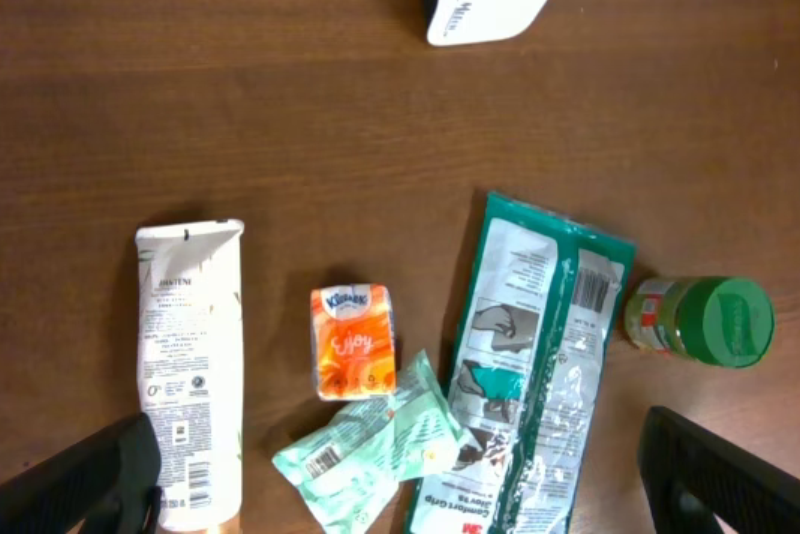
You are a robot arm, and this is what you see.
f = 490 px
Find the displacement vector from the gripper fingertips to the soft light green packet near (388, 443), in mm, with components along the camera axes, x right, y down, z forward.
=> (-8, 87, 234)
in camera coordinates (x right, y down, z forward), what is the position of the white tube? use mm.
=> (-136, -7, 310)
